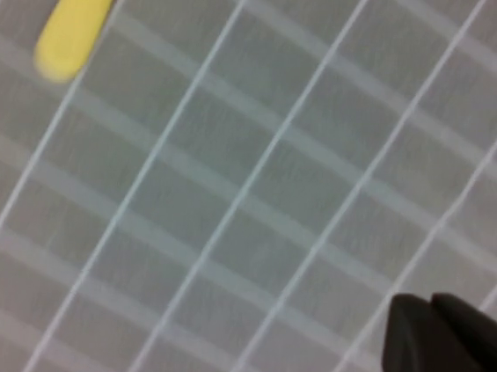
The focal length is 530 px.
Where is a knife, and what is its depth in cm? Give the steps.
Position in the image: (79, 21)
Endpoints: (54, 8), (100, 29)
Size in pixels = √((100 - 54)² + (29 - 8)²) = 51 px
Physical size ≈ 2.3 cm
Depth = focal length · physical size / size in pixels = 530 · 2.3 / 51 = 23.9 cm
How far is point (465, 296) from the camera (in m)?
0.302
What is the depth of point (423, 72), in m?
0.271
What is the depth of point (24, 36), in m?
0.255
